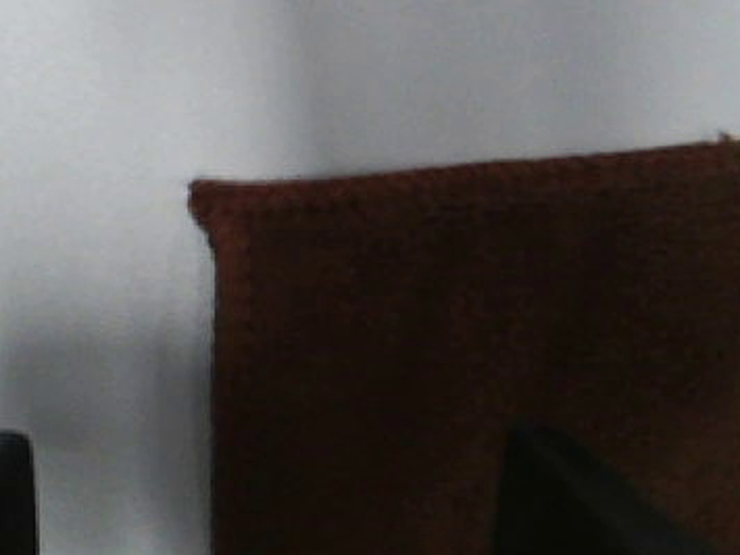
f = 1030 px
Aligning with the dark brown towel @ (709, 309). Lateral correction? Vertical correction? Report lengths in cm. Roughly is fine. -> Roughly 6 cm to the right and 1 cm up.
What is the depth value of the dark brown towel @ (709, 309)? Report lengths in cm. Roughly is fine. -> Estimated at 14 cm.
